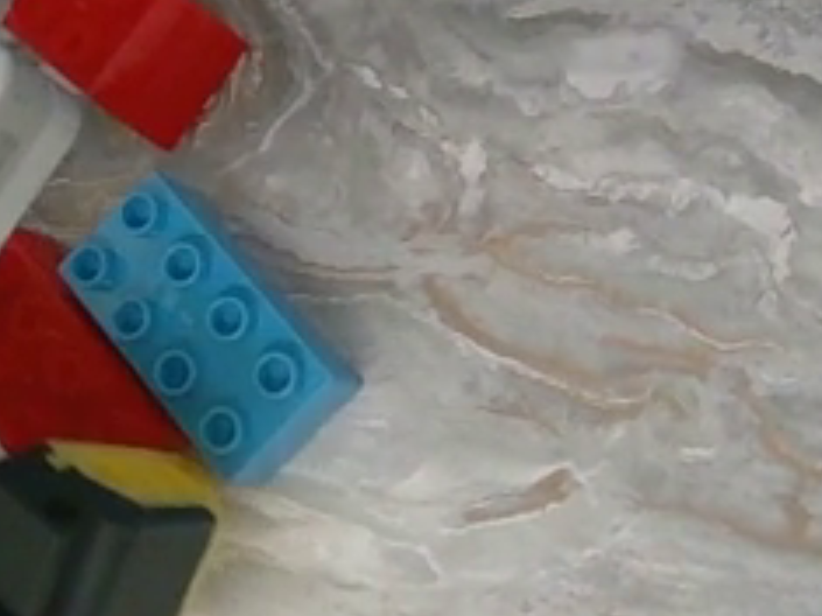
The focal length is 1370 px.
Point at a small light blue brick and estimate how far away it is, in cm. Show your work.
Position in the image: (232, 362)
Opposite edges: (106, 220), (304, 443)
Span in the image = √((304 - 106)² + (443 - 220)²) = 298 px
Actual span ≈ 6.5 cm
Depth = focal length × actual span / span in the image = 1370 × 6.5 / 298 = 29.9 cm
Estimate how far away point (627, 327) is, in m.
0.28
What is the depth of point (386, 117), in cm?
30.4
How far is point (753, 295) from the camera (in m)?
0.27
